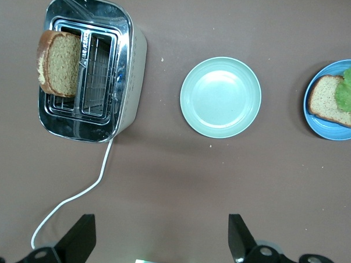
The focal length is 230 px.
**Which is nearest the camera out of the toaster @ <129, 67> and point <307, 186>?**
the toaster @ <129, 67>

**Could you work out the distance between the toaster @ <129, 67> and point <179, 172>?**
around 13.0 inches

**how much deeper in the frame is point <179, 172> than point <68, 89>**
around 8.5 inches

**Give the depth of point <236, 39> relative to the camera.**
around 21.7 inches

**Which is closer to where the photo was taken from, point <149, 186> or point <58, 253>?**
point <58, 253>

